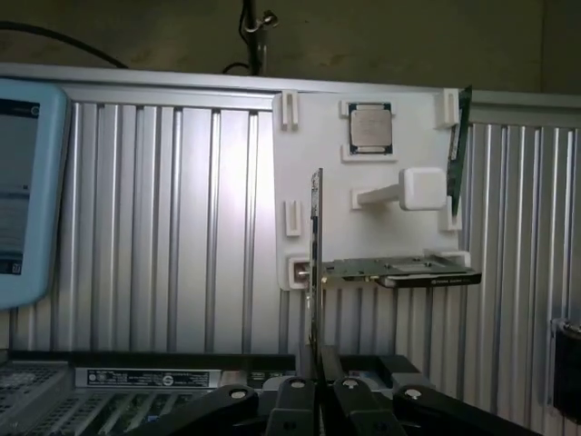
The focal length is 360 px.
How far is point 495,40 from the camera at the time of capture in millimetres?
1304

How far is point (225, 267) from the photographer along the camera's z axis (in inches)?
14.89

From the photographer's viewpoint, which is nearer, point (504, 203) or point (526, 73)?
point (504, 203)

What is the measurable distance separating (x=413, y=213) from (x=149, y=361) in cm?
31.2

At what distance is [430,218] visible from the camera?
381mm

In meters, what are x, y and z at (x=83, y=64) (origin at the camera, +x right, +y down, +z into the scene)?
(-0.700, -0.538, 1.201)

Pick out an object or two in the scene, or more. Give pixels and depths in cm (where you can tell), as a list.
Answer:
- thin pale strip (315, 236)
- square silver processor chip (370, 127): 36.3 cm
- ram (460, 155): 35.8 cm

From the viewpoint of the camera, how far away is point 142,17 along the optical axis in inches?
48.07

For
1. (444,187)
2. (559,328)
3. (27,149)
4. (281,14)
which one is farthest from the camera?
(281,14)

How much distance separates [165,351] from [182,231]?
126 mm

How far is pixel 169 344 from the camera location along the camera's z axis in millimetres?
372

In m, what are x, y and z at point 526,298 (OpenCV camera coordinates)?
(0.267, 0.086, 0.400)

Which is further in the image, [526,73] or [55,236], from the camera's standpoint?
[526,73]

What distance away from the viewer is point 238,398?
0.098m

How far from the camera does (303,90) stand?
38.3 centimetres

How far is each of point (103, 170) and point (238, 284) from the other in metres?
0.183

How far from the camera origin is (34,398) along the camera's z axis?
0.290 metres

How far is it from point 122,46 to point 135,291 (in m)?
1.155
